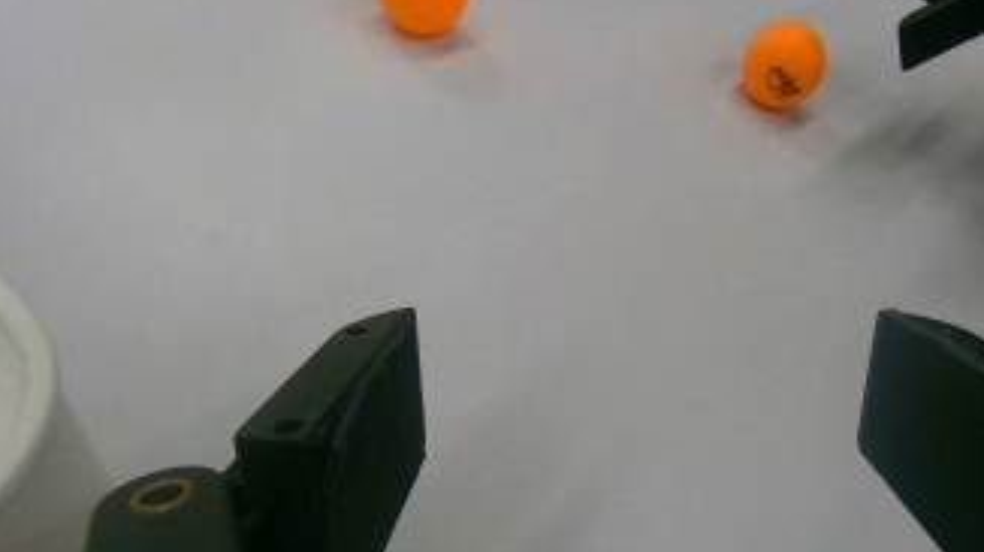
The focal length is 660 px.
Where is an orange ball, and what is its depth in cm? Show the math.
Pixel: (783, 70)
Edges: (756, 37), (811, 93)
Size in the image = sqrt((811 - 756)**2 + (93 - 37)**2) = 78 px
Actual size ~ 3.8 cm
Depth = focal length * actual size / size in the image = 660 * 3.8 / 78 = 32.2 cm
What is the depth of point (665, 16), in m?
0.37
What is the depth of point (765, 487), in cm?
20.5
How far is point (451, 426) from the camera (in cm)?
19.0
